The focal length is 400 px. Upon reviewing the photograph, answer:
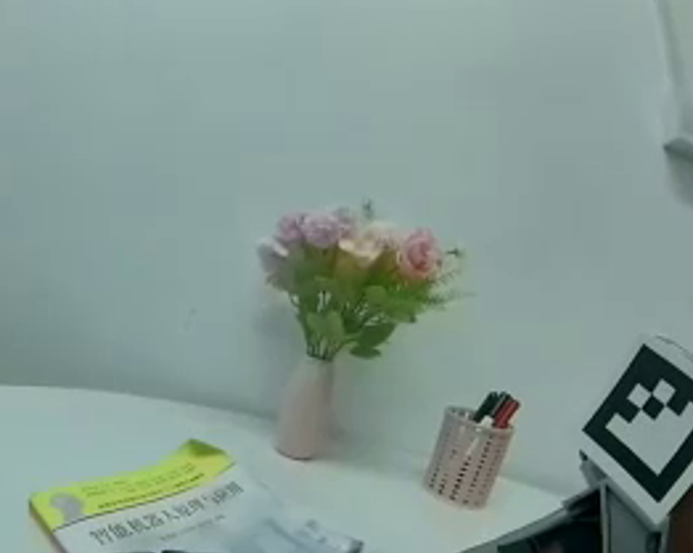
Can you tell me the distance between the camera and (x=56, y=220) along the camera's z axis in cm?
62.9

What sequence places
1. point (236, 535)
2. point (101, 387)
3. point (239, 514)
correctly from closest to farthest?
point (236, 535)
point (239, 514)
point (101, 387)

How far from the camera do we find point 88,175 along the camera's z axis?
0.637 meters

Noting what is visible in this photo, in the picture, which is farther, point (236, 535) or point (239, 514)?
point (239, 514)

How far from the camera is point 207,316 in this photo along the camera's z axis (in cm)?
62.0

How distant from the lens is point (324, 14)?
67.0 centimetres

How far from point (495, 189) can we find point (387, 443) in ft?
1.341

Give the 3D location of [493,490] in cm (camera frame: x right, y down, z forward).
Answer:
(22.0, 27.6, 53.9)

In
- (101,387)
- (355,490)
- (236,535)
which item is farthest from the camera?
(101,387)

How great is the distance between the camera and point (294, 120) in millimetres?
650

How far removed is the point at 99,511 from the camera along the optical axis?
0.215m

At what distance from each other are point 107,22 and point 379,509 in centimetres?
94.2

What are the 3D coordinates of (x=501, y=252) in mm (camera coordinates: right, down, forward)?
(228, -38, 643)

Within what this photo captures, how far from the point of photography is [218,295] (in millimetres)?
622

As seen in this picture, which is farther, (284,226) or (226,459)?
(284,226)

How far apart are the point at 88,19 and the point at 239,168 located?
489 millimetres

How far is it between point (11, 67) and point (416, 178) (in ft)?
2.840

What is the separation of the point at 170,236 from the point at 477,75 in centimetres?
55.5

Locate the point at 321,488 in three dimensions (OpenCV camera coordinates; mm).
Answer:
(-14, 227, 413)

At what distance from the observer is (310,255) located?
1.577 feet

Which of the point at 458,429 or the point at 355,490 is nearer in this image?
the point at 355,490

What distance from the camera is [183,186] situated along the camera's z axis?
2.088 ft

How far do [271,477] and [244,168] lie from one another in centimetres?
46.8
